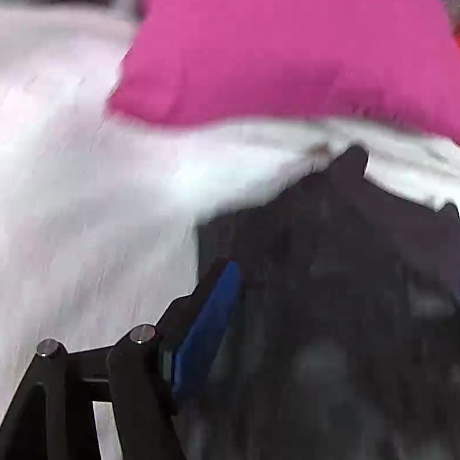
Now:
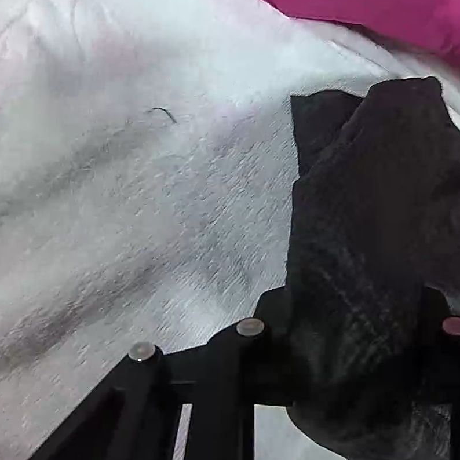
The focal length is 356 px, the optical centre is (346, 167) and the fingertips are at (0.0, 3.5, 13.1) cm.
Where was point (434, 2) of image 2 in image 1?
[331, 73]
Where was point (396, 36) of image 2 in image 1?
[304, 113]
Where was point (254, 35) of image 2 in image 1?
[142, 179]
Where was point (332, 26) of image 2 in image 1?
[235, 120]
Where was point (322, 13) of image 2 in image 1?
[218, 114]
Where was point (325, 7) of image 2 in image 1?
[218, 110]
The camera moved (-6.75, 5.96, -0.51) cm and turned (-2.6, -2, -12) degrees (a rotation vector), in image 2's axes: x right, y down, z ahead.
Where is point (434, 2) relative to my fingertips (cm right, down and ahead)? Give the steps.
Same point in image 1: (331, 73)
Lens distortion: too large to triangulate
Depth by eye ≈ 29.6 cm
Right of the camera ≈ 8.1 cm
Down from the camera ≈ -15.2 cm
From the fingertips = (right, down, depth) - fingertips = (8.1, -15.2, 29.6) - (0.0, 3.5, 13.1) = (8.1, -18.7, 16.5) cm
Is that point where the fingertips would close? no
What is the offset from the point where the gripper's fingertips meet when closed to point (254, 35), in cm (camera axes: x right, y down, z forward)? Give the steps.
Same point in image 1: (142, 179)
Lens distortion: too large to triangulate
Depth by eye ≈ 23.5 cm
Right of the camera ≈ -6.6 cm
Down from the camera ≈ -9.4 cm
From the fingertips = (right, down, depth) - fingertips = (-6.6, -9.4, 23.5) - (0.0, 3.5, 13.1) = (-6.6, -12.9, 10.4) cm
Is that point where the fingertips would close? no
